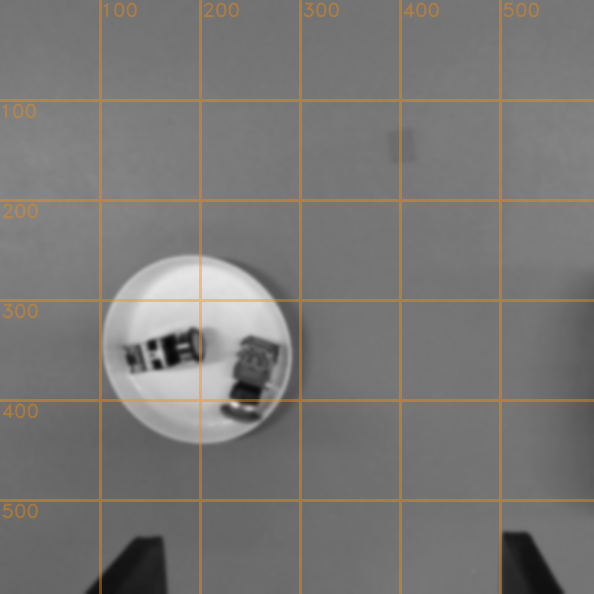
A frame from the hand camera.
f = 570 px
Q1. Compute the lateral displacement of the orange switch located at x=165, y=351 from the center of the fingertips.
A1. Left 18.3 centimetres.

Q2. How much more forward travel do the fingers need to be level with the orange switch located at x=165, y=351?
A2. About 36.4 centimetres.

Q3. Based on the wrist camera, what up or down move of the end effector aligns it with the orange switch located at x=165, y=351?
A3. Up 1.1 centimetres.

